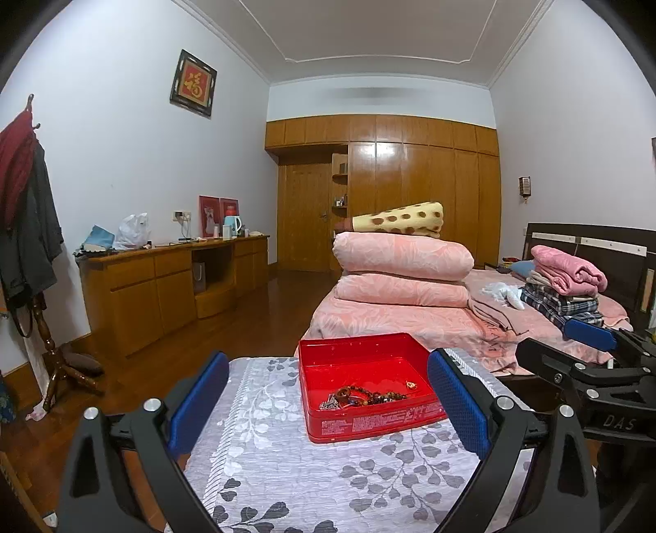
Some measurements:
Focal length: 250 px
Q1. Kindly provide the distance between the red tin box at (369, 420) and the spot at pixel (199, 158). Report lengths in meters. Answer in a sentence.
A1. Taking depth into account, the red tin box at (369, 420) and the spot at pixel (199, 158) are 2.77 m apart.

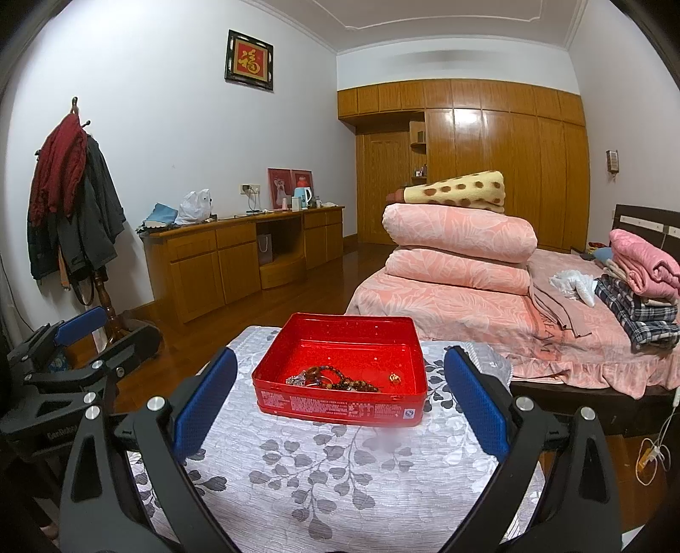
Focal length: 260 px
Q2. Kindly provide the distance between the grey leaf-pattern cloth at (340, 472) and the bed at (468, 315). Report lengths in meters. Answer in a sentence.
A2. Taking depth into account, the grey leaf-pattern cloth at (340, 472) and the bed at (468, 315) are 0.70 m apart.

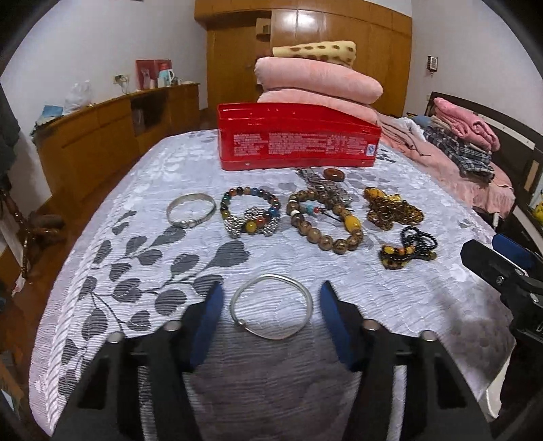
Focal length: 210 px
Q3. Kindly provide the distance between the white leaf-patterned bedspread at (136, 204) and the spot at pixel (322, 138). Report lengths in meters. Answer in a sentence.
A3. Taking depth into account, the white leaf-patterned bedspread at (136, 204) and the spot at pixel (322, 138) are 0.25 m apart.

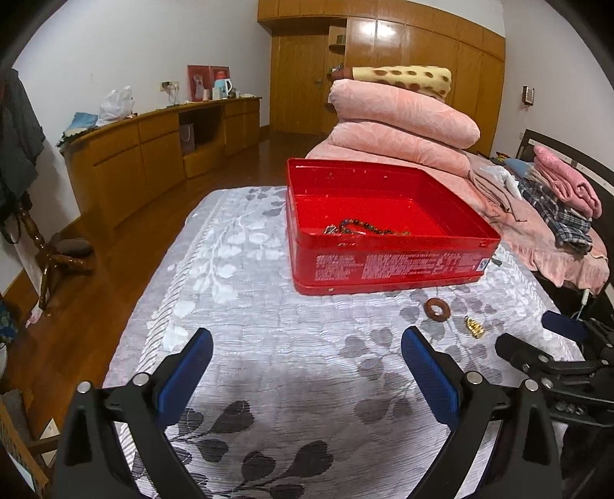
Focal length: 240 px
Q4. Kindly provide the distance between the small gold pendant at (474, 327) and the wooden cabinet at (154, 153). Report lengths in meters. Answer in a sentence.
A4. Taking depth into account, the small gold pendant at (474, 327) and the wooden cabinet at (154, 153) are 1.76 m apart.

